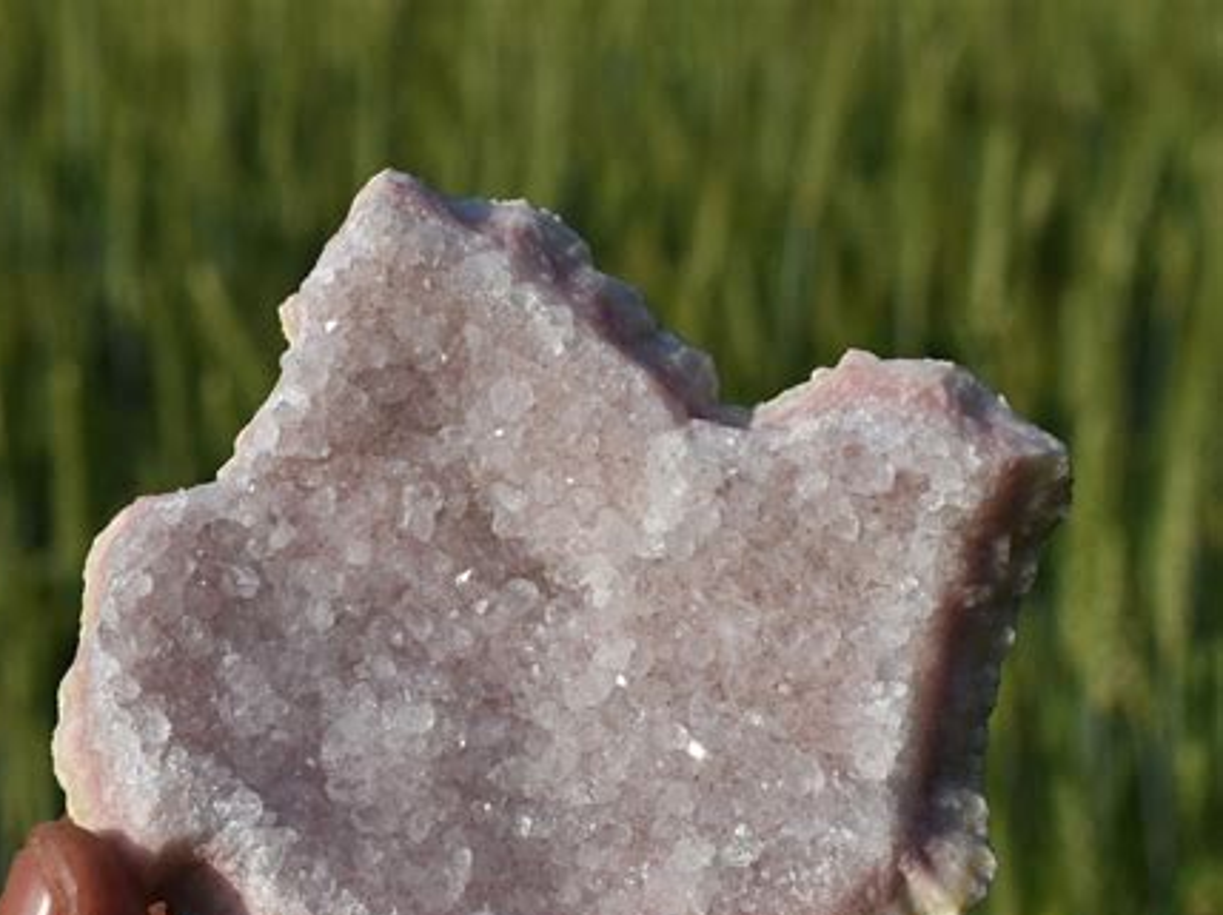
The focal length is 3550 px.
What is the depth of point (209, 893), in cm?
33.2
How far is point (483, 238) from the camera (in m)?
0.345
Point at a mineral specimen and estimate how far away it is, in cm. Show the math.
Position in the image: (554, 671)
Opposite edges: (58, 765), (1033, 568)
Span in pixels = sqrt((1033 - 58)^2 + (765 - 568)^2) = 995 px
Physical span ≈ 9.6 cm
Depth = focal length * physical span / span in pixels = 3550 * 9.6 / 995 = 34.3 cm
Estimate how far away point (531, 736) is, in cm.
34.4
